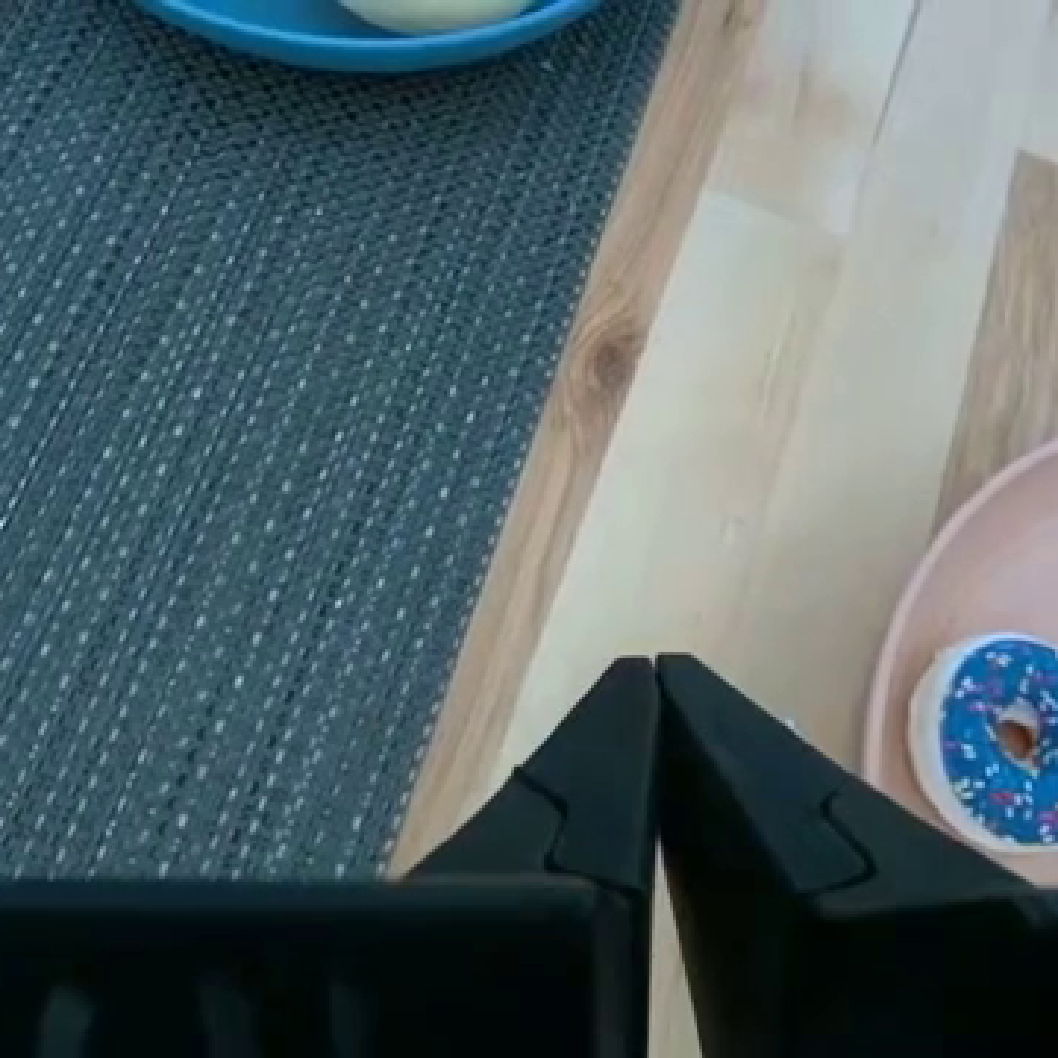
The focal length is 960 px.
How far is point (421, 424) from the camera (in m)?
0.24
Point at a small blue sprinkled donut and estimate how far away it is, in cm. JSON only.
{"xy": [1015, 736], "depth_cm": 22.0}
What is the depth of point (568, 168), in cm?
26.4
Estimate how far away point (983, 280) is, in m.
0.27
